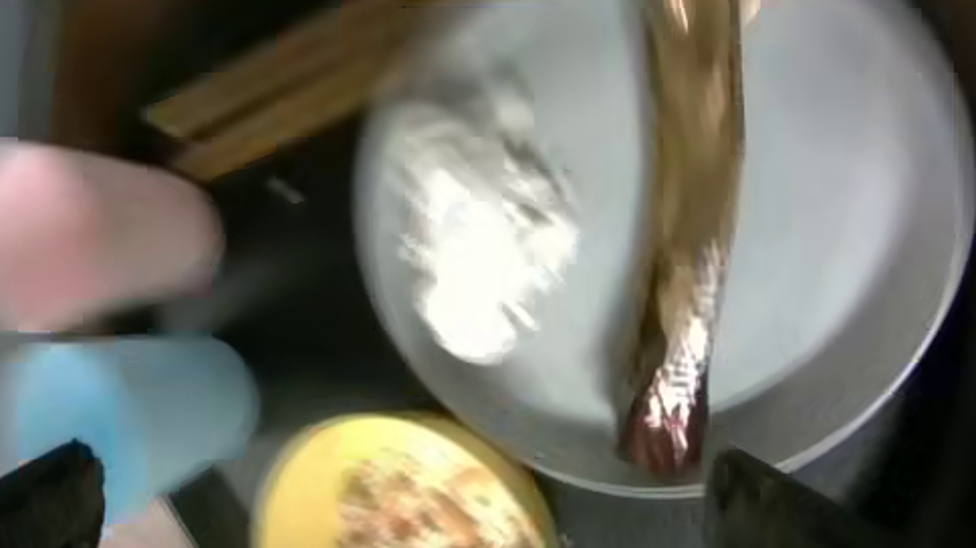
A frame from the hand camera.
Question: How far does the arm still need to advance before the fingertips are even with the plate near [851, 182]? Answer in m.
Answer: Around 0.124 meters

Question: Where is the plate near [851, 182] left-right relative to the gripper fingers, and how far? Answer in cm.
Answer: 14.2 centimeters right

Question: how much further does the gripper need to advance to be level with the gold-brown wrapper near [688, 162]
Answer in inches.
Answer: Around 5.7 inches

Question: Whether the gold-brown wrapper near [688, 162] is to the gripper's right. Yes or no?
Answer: Yes

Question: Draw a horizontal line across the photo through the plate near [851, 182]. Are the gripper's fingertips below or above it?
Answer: Below

